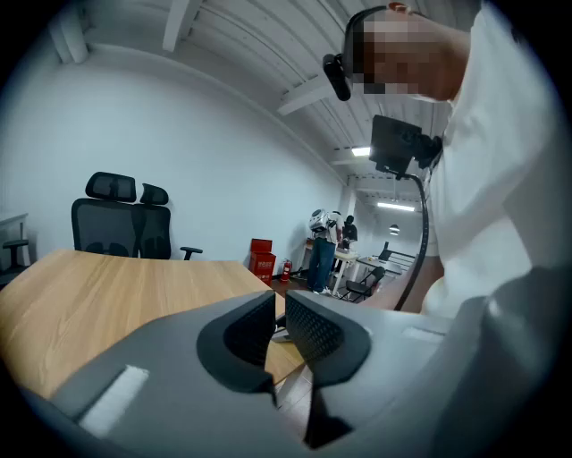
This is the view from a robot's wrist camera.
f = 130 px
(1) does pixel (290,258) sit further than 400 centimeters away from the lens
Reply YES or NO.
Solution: NO
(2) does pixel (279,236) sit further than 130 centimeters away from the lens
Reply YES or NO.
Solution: YES
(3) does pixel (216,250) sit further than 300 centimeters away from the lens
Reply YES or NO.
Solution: NO
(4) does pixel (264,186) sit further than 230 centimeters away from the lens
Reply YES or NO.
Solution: NO
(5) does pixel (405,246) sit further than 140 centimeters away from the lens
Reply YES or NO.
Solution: YES
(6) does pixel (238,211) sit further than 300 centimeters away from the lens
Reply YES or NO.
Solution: NO
